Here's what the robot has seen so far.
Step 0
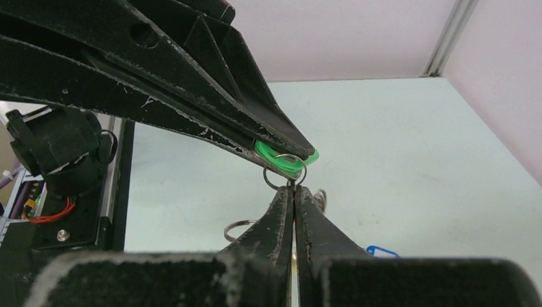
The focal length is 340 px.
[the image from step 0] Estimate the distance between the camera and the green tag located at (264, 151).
14.5 cm.
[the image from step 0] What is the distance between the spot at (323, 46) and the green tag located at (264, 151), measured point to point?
68.7 cm.
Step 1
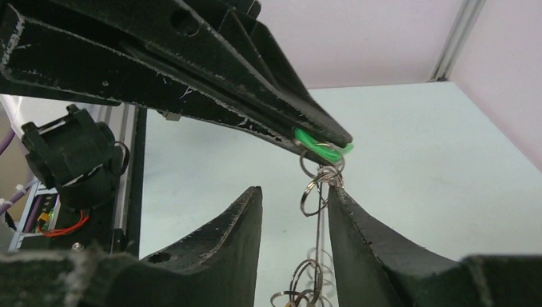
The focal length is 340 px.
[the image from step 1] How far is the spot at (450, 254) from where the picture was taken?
47.7 cm.
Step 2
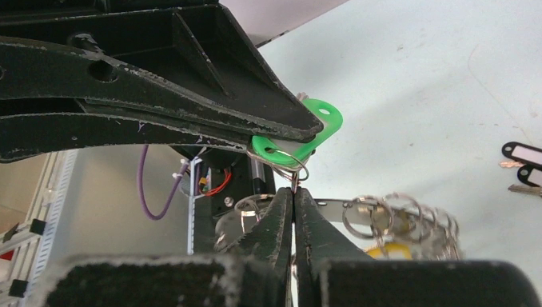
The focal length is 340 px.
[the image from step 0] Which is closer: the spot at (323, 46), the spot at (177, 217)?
The spot at (177, 217).
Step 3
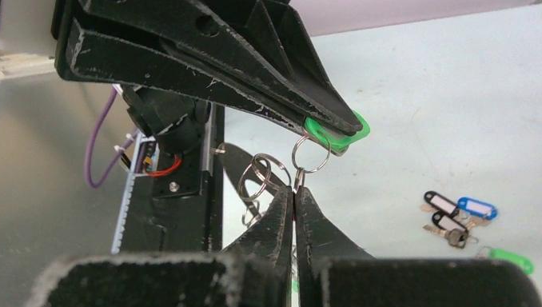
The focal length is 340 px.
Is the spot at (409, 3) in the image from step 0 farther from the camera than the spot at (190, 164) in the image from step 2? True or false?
True.
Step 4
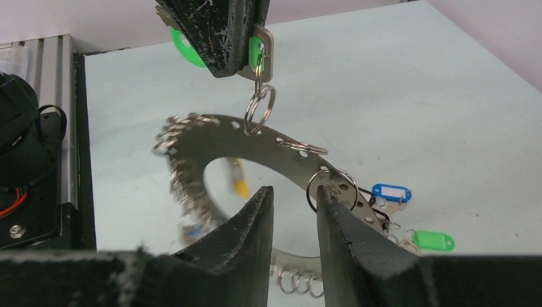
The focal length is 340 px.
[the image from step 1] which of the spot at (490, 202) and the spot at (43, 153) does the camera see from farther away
The spot at (490, 202).
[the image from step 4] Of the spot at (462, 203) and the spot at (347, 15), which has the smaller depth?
The spot at (462, 203).
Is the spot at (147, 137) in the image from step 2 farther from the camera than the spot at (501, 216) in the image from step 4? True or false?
False.
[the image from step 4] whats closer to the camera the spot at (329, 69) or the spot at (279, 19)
The spot at (329, 69).
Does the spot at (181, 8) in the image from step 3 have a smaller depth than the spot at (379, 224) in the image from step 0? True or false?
True.
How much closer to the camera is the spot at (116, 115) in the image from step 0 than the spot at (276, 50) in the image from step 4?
48.0 cm.
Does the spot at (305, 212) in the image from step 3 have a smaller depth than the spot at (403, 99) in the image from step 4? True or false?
True.
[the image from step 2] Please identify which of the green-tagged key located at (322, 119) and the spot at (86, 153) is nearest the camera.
The green-tagged key located at (322, 119).
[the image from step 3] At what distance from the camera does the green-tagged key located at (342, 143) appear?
16.1 cm.
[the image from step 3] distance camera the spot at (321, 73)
17.7 cm.
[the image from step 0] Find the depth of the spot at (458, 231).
51.4 cm.
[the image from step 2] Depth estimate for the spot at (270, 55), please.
66.0 cm.
